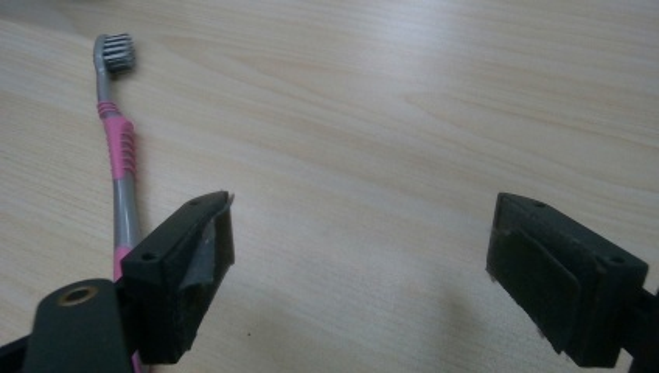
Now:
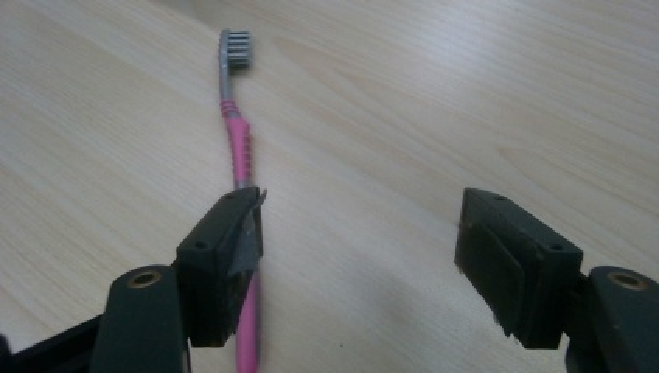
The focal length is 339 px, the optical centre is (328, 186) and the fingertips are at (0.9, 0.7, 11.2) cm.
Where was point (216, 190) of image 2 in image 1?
[94, 194]
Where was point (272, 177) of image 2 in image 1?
[164, 172]
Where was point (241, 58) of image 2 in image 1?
[120, 59]
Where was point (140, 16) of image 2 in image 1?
[10, 40]
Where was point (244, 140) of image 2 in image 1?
[122, 136]
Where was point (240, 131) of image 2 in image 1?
[117, 128]
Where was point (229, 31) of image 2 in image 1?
[105, 36]
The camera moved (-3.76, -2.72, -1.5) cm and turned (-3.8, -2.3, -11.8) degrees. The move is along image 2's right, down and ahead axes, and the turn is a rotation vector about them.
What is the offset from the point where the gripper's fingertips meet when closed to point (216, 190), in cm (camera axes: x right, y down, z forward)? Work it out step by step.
In image 1: (94, 194)
Lens distortion: small
Corrected for the turn = (94, 194) rotated by (3.8, 2.3, 11.8) degrees = (118, 126)
Parallax in x = 118 - 216 = -98 px
Pixels from centre = 118 - 328 = -210 px
Depth = (focal length * move right - pixels from centre * move ahead) / parallax = (339 * (-3.76) - (-210) * (-1.5)) / (-98) = (-1274.64 - 315) / (-98) = -1589.64 / (-98) = 16.2 cm
Right of the camera = (x - centre x) * depth / focal length = (216 - 328) * 16.2 / 339 = -5.4 cm
Down from the camera = (y - centre y) * depth / focal length = (190 - 186) * 16.2 / 339 = 0.2 cm
From the fingertips = (right, down, depth) - fingertips = (-5.4, 0.2, 16.2) - (0.9, 0.7, 11.2) = (-6.3, -0.5, 5.0) cm
If I closed now, would that point be between the fingertips? no
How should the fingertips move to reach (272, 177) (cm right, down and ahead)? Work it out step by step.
In image 1: (164, 172)
Lens distortion: small
Corrected for the turn = (164, 172) rotated by (3.8, 2.3, 11.8) degrees = (188, 118)
Parallax in x = 188 - 272 = -84 px
Pixels from centre = 188 - 328 = -140 px
Depth = (focal length * move right - pixels from centre * move ahead) / parallax = (339 * (-3.76) - (-140) * (-1.5)) / (-84) = (-1274.64 - 210) / (-84) = -1484.64 / (-84) = 17.7 cm
Right of the camera = (x - centre x) * depth / focal length = (272 - 328) * 17.7 / 339 = -2.9 cm
Down from the camera = (y - centre y) * depth / focal length = (177 - 186) * 17.7 / 339 = -0.5 cm
From the fingertips = (right, down, depth) - fingertips = (-2.9, -0.5, 17.7) - (0.9, 0.7, 11.2) = (-3.8, -1.2, 6.5) cm
If I closed now, would that point be between the fingertips? no
